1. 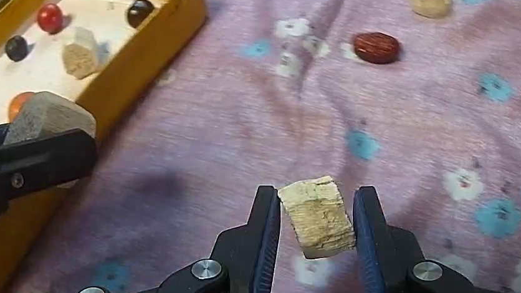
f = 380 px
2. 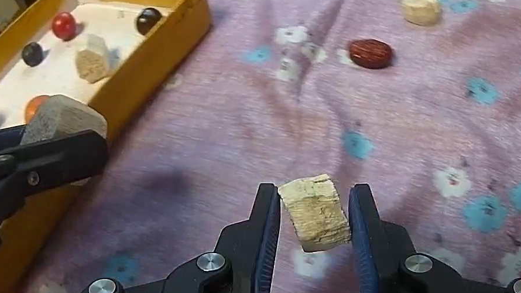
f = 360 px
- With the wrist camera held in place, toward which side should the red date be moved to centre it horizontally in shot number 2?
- Left
